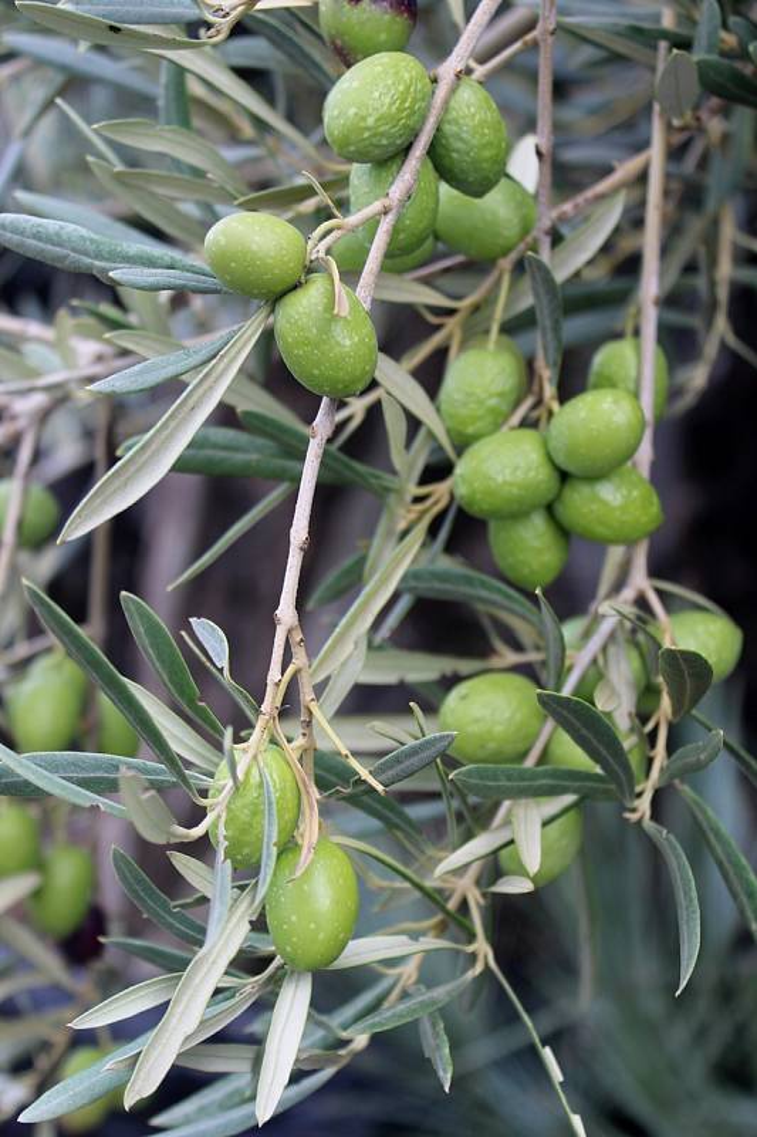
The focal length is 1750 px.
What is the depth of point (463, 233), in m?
0.378
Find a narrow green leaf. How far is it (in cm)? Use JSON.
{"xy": [164, 437], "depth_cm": 31.7}
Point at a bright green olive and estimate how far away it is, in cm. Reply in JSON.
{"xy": [313, 906], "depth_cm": 30.1}
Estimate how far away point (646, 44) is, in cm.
43.0
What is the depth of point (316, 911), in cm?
30.1
